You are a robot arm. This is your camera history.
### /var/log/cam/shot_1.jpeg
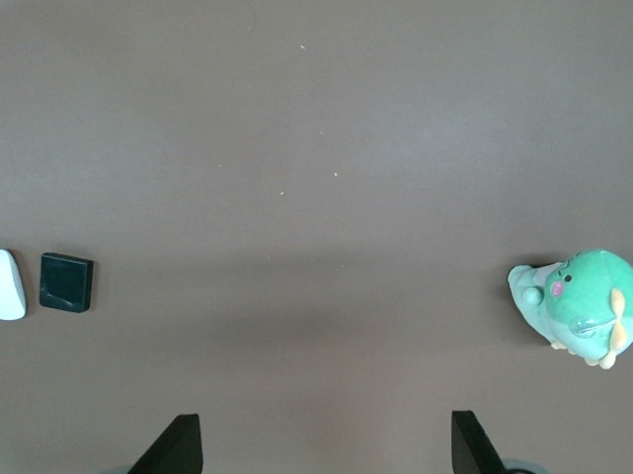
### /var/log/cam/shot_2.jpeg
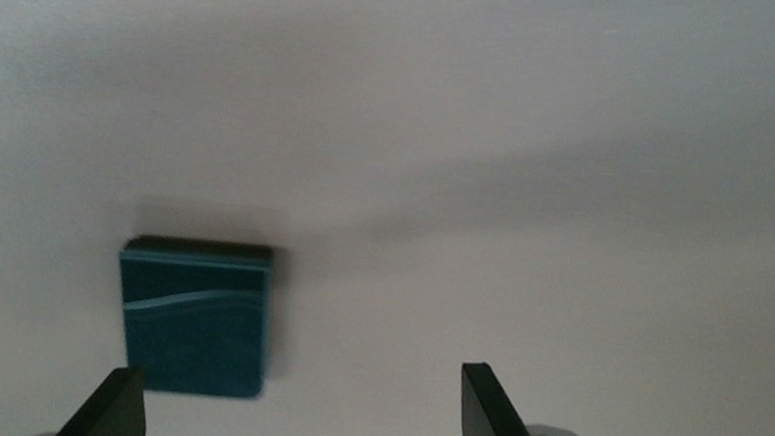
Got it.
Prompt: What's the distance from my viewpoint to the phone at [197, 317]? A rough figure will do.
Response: approximately 260 mm

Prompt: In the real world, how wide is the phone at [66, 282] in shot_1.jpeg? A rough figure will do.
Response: approximately 80 mm

